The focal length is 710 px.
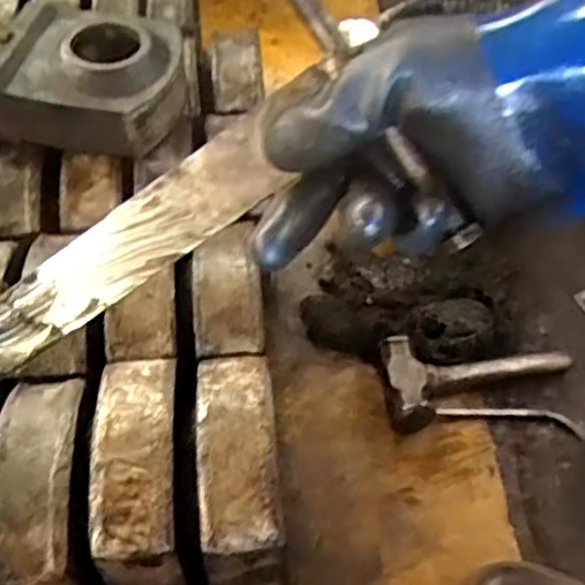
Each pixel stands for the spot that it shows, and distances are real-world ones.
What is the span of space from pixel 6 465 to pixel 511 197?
0.42 m

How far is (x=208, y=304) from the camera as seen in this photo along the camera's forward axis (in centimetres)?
62.9

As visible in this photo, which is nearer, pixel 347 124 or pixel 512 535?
pixel 347 124

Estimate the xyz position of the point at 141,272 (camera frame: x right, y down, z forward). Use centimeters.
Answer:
(-7.1, -0.9, 33.5)

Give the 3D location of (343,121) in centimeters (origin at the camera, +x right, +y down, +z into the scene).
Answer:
(2.0, -6.6, 27.2)

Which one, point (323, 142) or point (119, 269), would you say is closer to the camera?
point (323, 142)

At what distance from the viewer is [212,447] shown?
0.54 metres

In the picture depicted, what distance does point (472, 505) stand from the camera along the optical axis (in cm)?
71.4

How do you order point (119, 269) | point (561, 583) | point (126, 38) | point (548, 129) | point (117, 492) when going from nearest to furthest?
point (548, 129) → point (119, 269) → point (117, 492) → point (561, 583) → point (126, 38)

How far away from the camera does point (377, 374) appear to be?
807 millimetres

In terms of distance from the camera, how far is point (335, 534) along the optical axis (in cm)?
69.1

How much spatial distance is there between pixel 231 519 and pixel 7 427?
0.604 ft

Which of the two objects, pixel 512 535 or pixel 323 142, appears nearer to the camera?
pixel 323 142

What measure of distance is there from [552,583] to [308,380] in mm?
312

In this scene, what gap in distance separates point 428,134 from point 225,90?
615 mm

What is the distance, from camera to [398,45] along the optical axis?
258 mm

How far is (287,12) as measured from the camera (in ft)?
4.73

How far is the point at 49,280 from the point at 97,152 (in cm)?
43.1

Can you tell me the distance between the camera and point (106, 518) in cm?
51.3

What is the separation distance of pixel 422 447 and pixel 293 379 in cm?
15.8

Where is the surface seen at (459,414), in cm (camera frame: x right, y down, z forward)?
(18.2, 13.3, 77.6)

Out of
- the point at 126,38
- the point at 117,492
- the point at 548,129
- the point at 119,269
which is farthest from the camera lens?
the point at 126,38

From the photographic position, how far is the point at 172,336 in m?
0.62
